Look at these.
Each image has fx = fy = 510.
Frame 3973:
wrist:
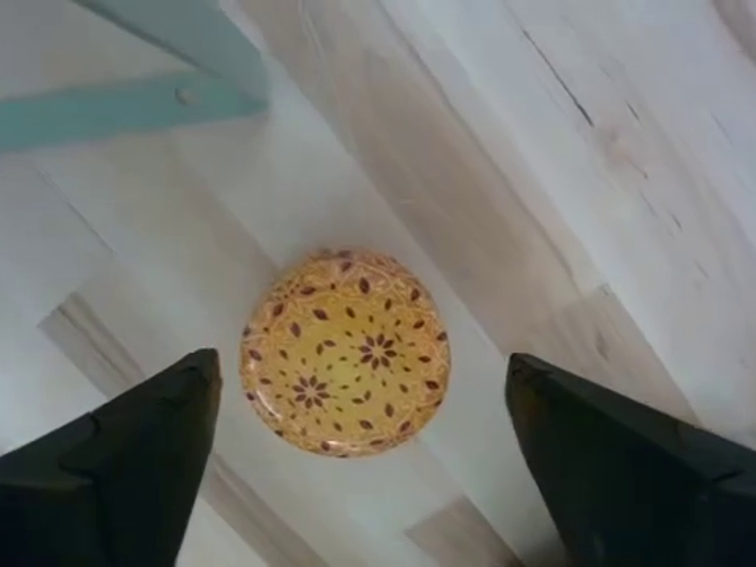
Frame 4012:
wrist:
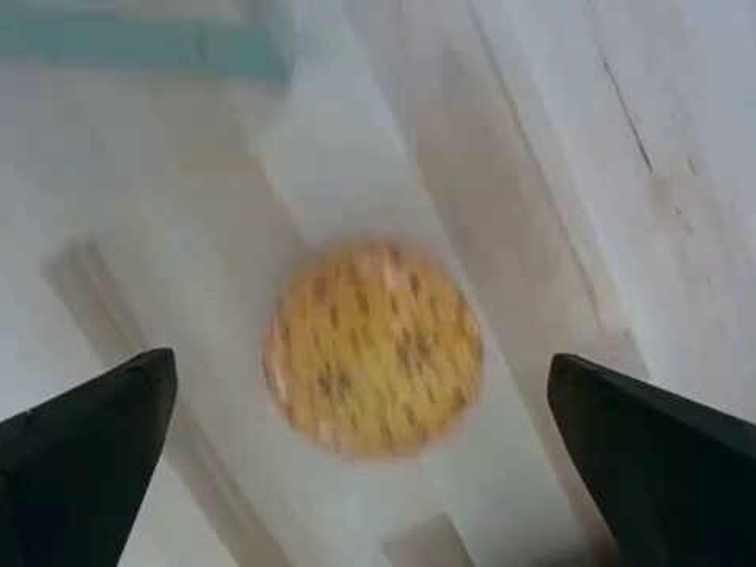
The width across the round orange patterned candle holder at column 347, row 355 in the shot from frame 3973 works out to 6.2cm.
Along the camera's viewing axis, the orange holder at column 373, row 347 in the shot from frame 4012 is 14.1cm out.
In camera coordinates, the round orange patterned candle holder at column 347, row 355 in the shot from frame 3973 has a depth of 14.7cm.
